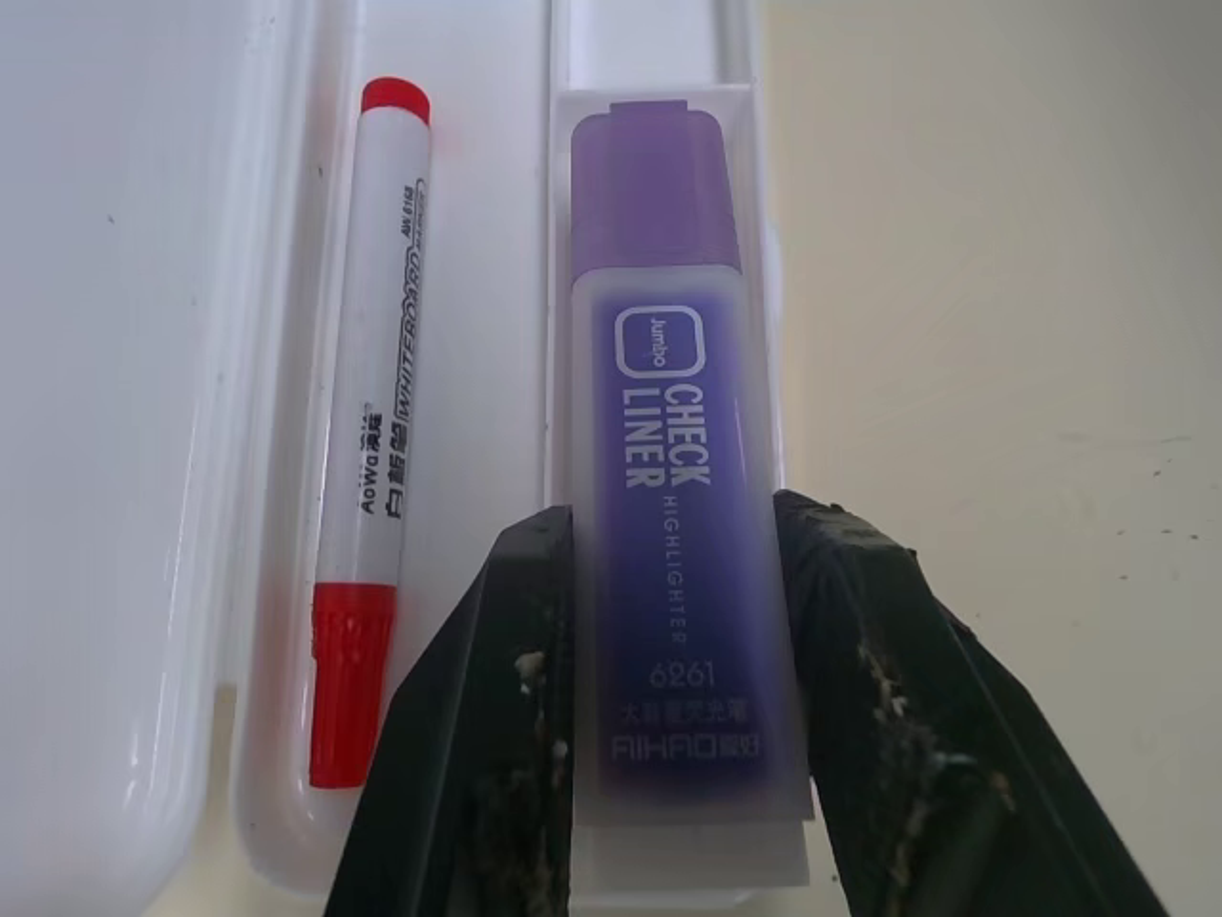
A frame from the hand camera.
Can I get the width of the red marker at (373, 535)? Give it in millimeters.
14 millimetres.

Tell me the actual length of the red marker at (373, 535). Give it in millimeters.
133 millimetres.

camera to the purple marker at (671, 554) distance pls
Give it in millimeters.
83 millimetres.

What is the depth value of the red marker at (373, 535)? Give it in millimeters.
135 millimetres.

